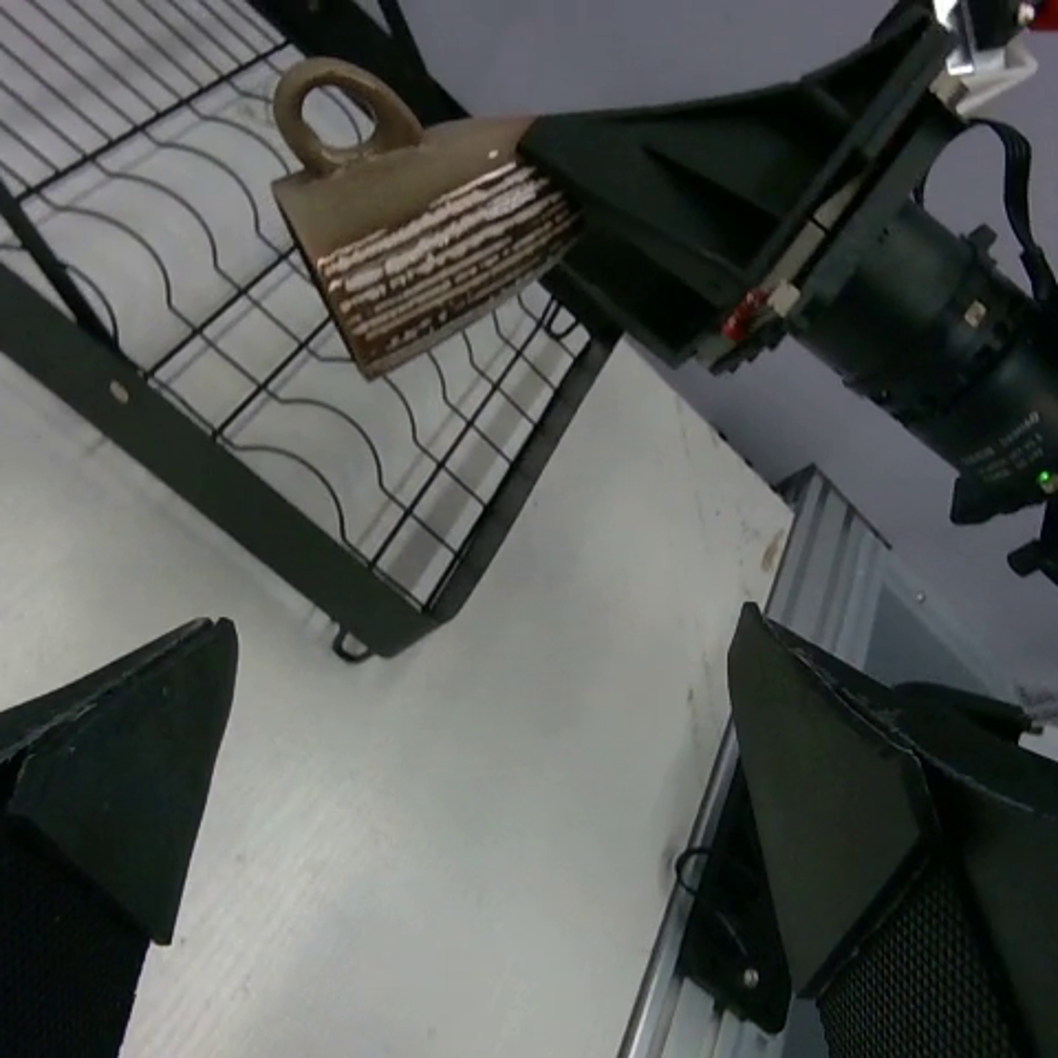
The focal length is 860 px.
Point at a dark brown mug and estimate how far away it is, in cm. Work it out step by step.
Location: (415, 225)
Endpoints: (356, 67), (480, 315)
Span in pixels = √((480 - 356)² + (315 - 67)²) = 277 px
Physical span ≈ 7.6 cm
Depth = focal length · physical span / span in pixels = 860 · 7.6 / 277 = 23.6 cm
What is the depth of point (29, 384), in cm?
35.6
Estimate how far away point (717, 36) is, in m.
0.505
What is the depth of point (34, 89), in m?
0.402
